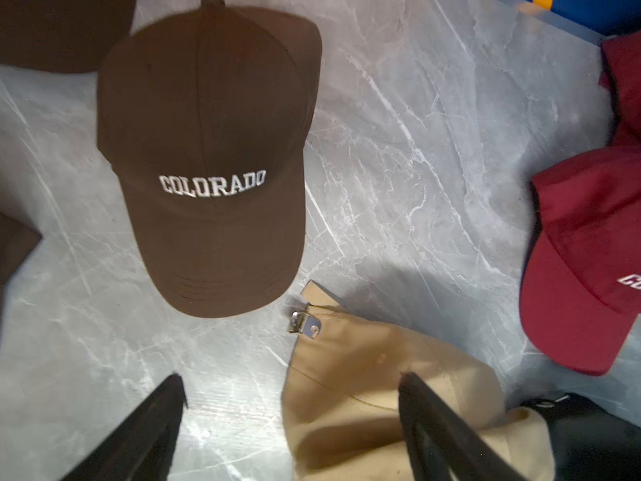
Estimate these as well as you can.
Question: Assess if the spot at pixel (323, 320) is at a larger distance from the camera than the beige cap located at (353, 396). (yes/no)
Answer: Yes.

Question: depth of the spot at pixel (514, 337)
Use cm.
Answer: 33.9

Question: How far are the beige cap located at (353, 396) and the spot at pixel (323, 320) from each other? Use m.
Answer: 0.071

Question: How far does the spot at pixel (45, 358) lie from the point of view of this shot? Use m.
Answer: 0.210

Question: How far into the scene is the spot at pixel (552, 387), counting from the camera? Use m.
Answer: 0.352

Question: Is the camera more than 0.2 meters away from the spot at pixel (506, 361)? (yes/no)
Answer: Yes.

